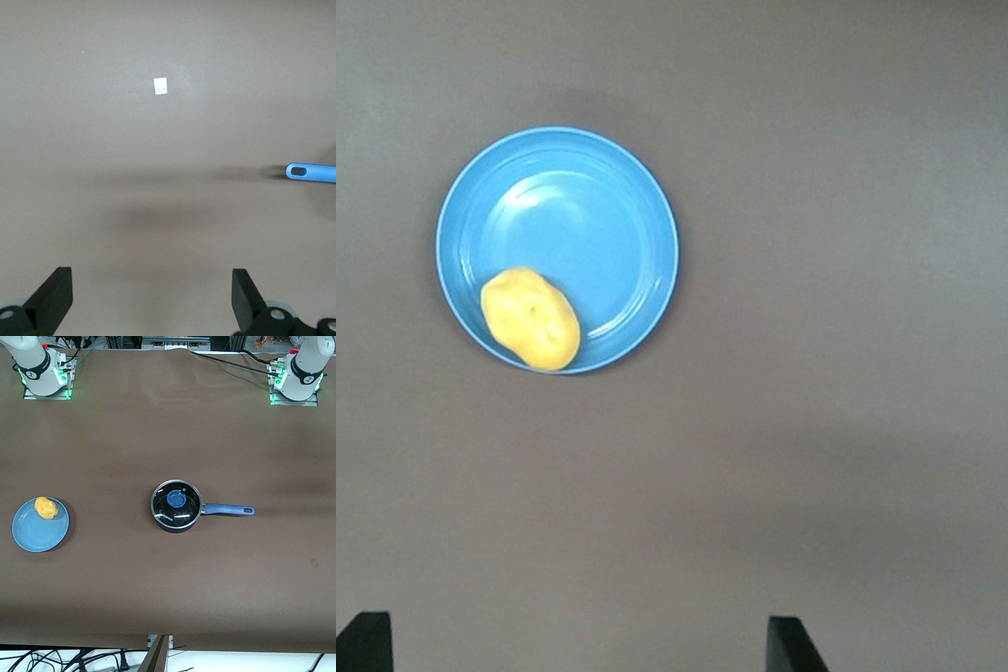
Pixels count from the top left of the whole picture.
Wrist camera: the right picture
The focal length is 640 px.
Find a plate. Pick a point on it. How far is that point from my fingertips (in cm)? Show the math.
Where the fingertips would meet: at (584, 629), depth: about 16.4 cm
Plate: at (590, 205), depth: about 53.2 cm
Forward = object depth - fingertip depth = 53.2 - 16.4 = 36.8 cm
Right of the fingertips: about -2.0 cm
Down from the fingertips: about -22.1 cm
Straight-line distance = sqrt(forward^2 + right^2 + down^2) = sqrt(36.8^2 + (-2.0)^2 + (-22.1)^2) = 43.0 cm
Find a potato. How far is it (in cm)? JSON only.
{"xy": [530, 318], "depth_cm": 50.6}
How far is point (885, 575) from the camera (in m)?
0.618
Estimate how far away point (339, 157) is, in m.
0.526
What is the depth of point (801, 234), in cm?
54.5
